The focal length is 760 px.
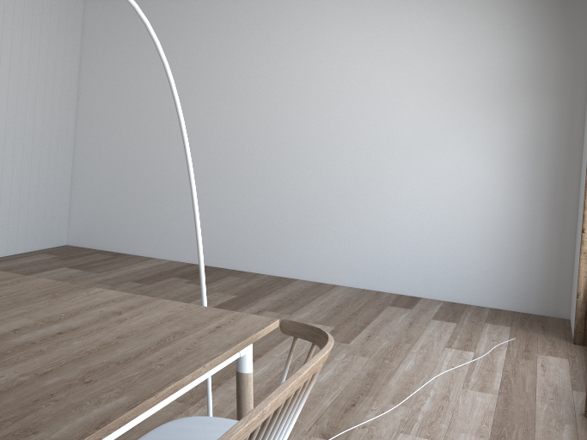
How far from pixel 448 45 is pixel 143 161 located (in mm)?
3401

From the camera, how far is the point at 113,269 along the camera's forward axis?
7.40 m

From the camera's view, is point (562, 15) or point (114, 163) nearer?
point (562, 15)

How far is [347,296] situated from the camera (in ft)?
23.5

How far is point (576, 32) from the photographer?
6.84 metres

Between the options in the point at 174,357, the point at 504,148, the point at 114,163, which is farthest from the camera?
the point at 114,163

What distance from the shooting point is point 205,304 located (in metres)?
2.99

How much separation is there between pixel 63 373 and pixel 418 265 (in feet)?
18.8

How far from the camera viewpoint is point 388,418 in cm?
412

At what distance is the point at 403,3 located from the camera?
7.25 meters

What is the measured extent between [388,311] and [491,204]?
144cm

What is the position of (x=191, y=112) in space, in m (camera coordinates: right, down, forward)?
(-1.09, -1.15, 8.00)

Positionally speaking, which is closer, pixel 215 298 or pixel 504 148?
pixel 215 298

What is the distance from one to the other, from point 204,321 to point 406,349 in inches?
122

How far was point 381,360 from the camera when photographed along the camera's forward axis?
5.18 m

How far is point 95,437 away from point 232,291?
5.25 meters

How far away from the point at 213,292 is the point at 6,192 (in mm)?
2458

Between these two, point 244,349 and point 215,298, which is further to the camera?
point 215,298

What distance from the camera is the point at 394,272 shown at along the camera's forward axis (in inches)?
295

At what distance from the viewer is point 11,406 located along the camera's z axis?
1.72 m

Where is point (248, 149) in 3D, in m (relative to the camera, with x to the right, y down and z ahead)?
(-0.46, -0.72, 7.84)

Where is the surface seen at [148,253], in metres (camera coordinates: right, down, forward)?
(-1.58, 0.38, 8.28)

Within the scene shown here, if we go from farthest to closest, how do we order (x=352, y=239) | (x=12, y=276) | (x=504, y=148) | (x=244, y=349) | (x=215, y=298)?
(x=352, y=239) → (x=504, y=148) → (x=215, y=298) → (x=12, y=276) → (x=244, y=349)
